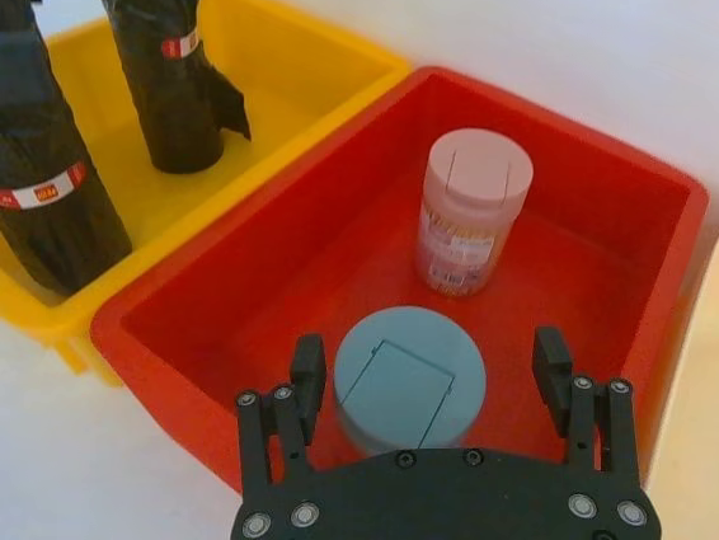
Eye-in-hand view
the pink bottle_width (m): 0.045
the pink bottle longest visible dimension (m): 0.089
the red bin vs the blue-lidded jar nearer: blue-lidded jar
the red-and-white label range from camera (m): 0.205
